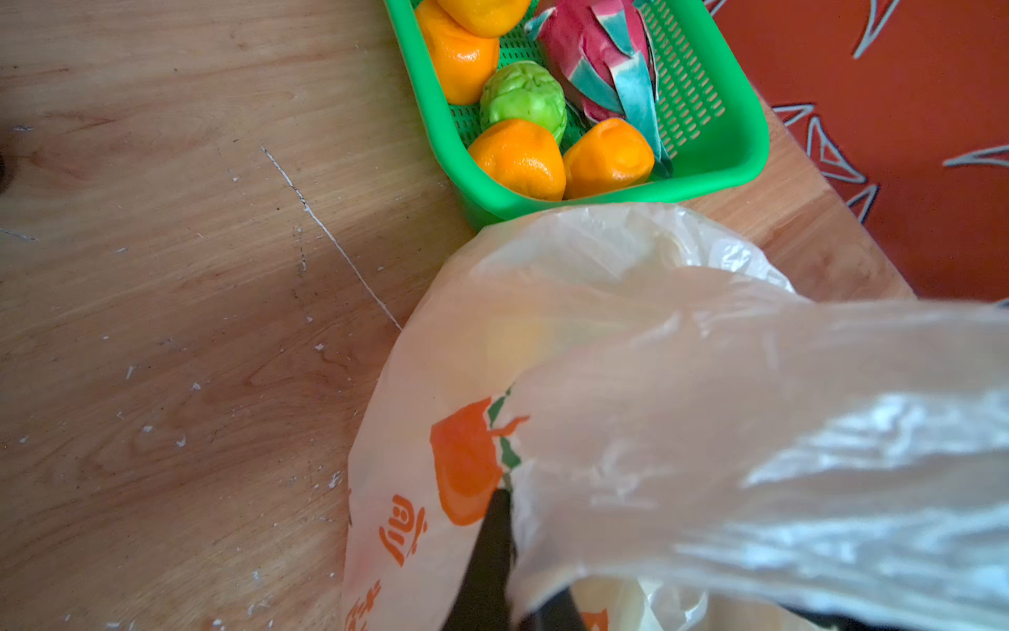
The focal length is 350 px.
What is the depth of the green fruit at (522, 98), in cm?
26.2
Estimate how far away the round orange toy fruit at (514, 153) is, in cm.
23.1
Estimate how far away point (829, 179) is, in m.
0.523
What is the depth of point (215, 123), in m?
0.250
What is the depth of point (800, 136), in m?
0.530
